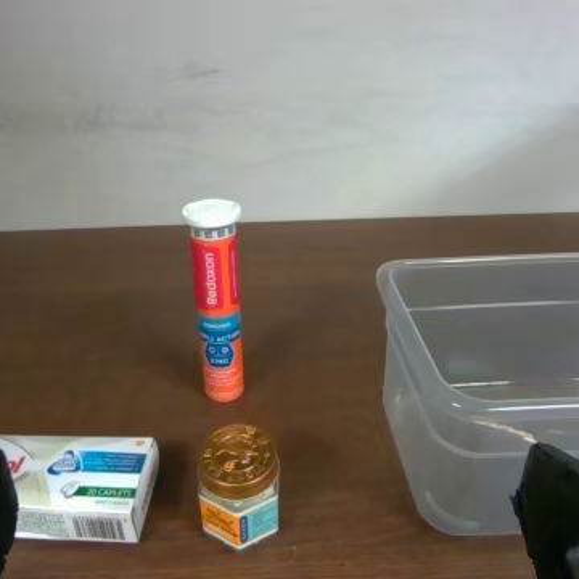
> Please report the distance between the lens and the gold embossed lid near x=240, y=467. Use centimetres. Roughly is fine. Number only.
25
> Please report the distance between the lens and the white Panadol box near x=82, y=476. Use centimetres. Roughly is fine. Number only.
27
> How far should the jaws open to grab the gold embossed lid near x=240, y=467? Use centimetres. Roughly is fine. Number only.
4
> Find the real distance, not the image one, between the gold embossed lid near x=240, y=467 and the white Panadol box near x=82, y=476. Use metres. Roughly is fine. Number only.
0.09
